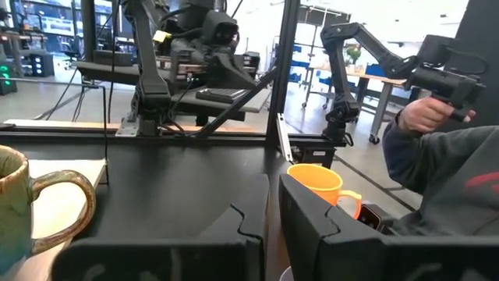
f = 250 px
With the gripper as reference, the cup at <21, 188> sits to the left.
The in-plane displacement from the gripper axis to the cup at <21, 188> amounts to 18.1 cm left and 4.0 cm down.
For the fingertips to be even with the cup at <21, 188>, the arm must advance 6.5 cm.
